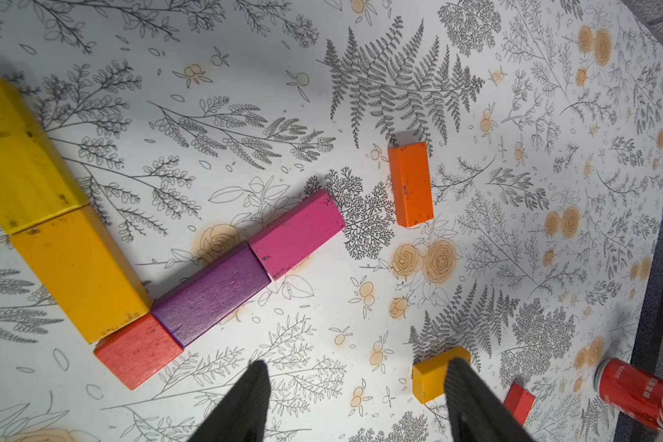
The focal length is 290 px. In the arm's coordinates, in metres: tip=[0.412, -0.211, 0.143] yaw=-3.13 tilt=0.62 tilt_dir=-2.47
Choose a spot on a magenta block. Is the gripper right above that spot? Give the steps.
Magenta block: pixel (291, 238)
Where the gripper would land: (273, 276)
Offset right in the picture ~ 0.012 m
Offset up in the picture ~ 0.022 m
Picture right, in the arm's axes = (cos(yaw), sin(yaw)) = (cos(-3.13), sin(-3.13)) = (-1.000, -0.012)
Picture up, in the arm's axes = (-sin(yaw), cos(yaw)) = (0.012, -1.000)
Move = offset right * picture right + offset up * picture up = 0.012 * (-1.000, -0.012) + 0.022 * (0.012, -1.000) = (-0.012, -0.022) m
Target = tip + move = (0.412, -0.211) + (-0.012, -0.022) = (0.400, -0.233) m
Length of the move = sqrt((-0.012)**2 + (-0.022)**2) = 0.025 m
Lined up (within 0.02 m)? 0.025 >= 0.02, so no
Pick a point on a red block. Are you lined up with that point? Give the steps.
Red block: pixel (136, 351)
Where the gripper would land: (273, 276)
Offset right in the picture ~ -0.074 m
Offset up in the picture ~ -0.028 m
Picture right, in the arm's axes = (cos(yaw), sin(yaw)) = (cos(-3.13), sin(-3.13)) = (-1.000, -0.012)
Picture up, in the arm's axes = (-sin(yaw), cos(yaw)) = (0.012, -1.000)
Move = offset right * picture right + offset up * picture up = -0.074 * (-1.000, -0.012) + (-0.028) * (0.012, -1.000) = (0.074, 0.029) m
Target = tip + move = (0.412, -0.211) + (0.074, 0.029) = (0.486, -0.182) m
Length of the move = sqrt(0.074**2 + 0.029**2) = 0.079 m
Lined up (within 0.02 m)? 0.079 >= 0.02, so no
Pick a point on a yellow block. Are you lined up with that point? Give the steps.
Yellow block: pixel (70, 251)
Where the gripper would land: (273, 276)
Offset right in the picture ~ -0.096 m
Offset up in the picture ~ 0.027 m
Picture right, in the arm's axes = (cos(yaw), sin(yaw)) = (cos(-3.13), sin(-3.13)) = (-1.000, -0.012)
Picture up, in the arm's axes = (-sin(yaw), cos(yaw)) = (0.012, -1.000)
Move = offset right * picture right + offset up * picture up = -0.096 * (-1.000, -0.012) + 0.027 * (0.012, -1.000) = (0.096, -0.026) m
Target = tip + move = (0.412, -0.211) + (0.096, -0.026) = (0.508, -0.237) m
Length of the move = sqrt(0.096**2 + (-0.026)**2) = 0.099 m
Lined up (within 0.02 m)? 0.099 >= 0.02, so no
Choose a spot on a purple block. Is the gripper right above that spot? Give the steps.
Purple block: pixel (228, 281)
Where the gripper would land: (273, 276)
Offset right in the picture ~ -0.027 m
Offset up in the picture ~ 0.000 m
Picture right, in the arm's axes = (cos(yaw), sin(yaw)) = (cos(-3.13), sin(-3.13)) = (-1.000, -0.012)
Picture up, in the arm's axes = (-sin(yaw), cos(yaw)) = (0.012, -1.000)
Move = offset right * picture right + offset up * picture up = -0.027 * (-1.000, -0.012) + 0.000 * (0.012, -1.000) = (0.027, 0.000) m
Target = tip + move = (0.412, -0.211) + (0.027, 0.000) = (0.439, -0.211) m
Length of the move = sqrt(0.027**2 + 0.000**2) = 0.027 m
Lined up (within 0.02 m)? 0.027 >= 0.02, so no
